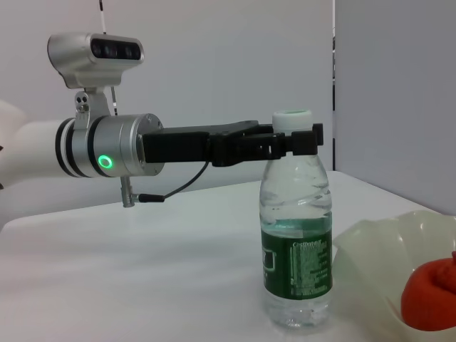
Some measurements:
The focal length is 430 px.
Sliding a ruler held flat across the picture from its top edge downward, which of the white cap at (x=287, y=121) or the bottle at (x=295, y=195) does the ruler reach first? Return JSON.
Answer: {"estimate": "the white cap"}
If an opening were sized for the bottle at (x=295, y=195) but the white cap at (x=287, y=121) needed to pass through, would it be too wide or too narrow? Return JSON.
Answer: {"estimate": "too wide"}
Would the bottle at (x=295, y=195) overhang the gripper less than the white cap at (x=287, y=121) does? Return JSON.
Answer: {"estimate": "no"}
